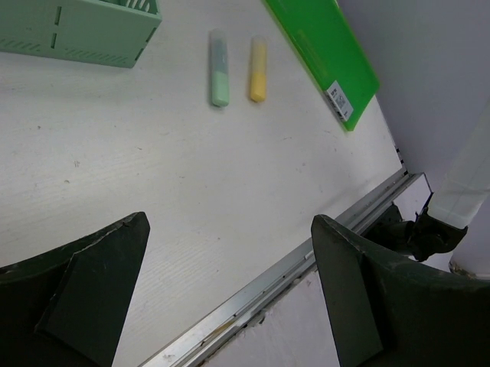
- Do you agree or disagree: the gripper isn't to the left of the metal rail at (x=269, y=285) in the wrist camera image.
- disagree
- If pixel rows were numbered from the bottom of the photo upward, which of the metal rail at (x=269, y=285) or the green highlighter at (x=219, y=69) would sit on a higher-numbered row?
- the green highlighter
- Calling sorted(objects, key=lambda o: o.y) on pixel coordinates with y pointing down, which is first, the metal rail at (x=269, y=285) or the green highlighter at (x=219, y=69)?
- the green highlighter
